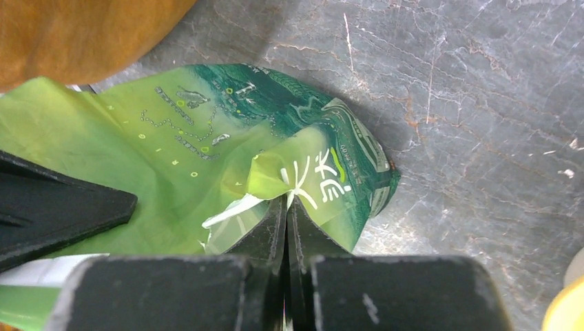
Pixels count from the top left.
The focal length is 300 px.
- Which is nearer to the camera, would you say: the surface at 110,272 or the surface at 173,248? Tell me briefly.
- The surface at 110,272 is nearer.
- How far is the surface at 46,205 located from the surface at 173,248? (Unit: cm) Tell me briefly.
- Around 5 cm.
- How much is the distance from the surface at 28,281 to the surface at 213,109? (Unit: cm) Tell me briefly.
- 13 cm
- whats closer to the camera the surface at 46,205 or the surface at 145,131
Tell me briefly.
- Going with the surface at 46,205.
